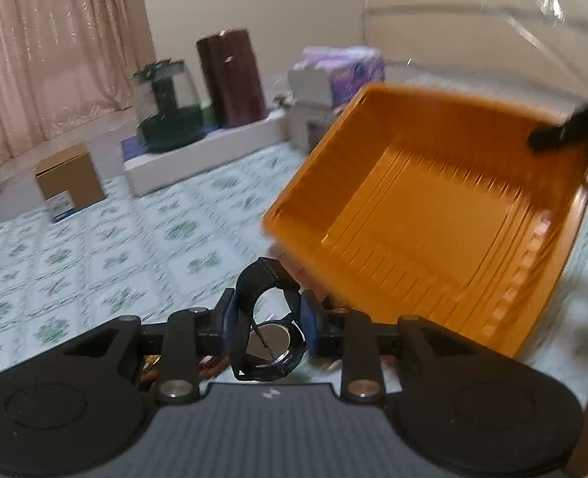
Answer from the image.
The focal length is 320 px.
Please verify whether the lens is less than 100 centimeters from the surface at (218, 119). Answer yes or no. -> Yes.
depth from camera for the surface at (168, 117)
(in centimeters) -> The surface at (168, 117) sits about 52.7 centimeters away.
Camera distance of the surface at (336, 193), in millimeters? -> It's about 357 millimeters away.
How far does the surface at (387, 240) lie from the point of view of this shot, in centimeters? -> The depth is 31.6 centimeters.
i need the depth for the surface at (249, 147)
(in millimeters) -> About 602 millimeters from the camera.
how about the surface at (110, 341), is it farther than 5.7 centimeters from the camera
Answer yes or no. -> Yes.
